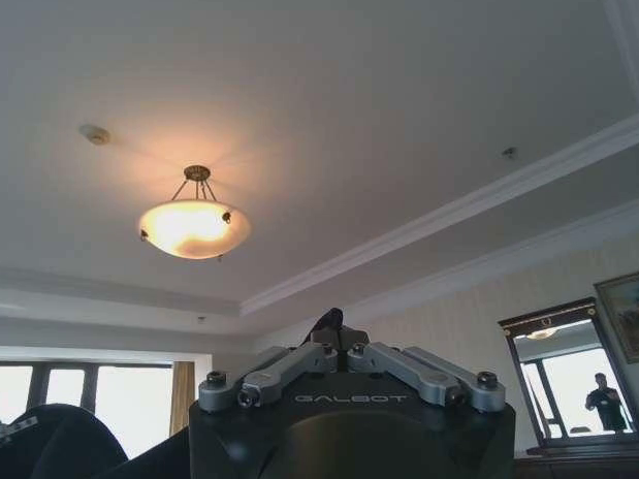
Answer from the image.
Query: How far off is point column 510, row 268 from whoever took this picture?
Options: 4.66 m | 3.25 m
Result: 3.25 m
Query: Compare point column 88, row 63 with point column 497, row 307: which one is closer to the camera?
Options: point column 88, row 63 | point column 497, row 307
Result: point column 88, row 63
Query: Where along the depth axis is point column 619, row 259, counting from the camera?
Options: 2.84 m | 1.55 m
Result: 2.84 m
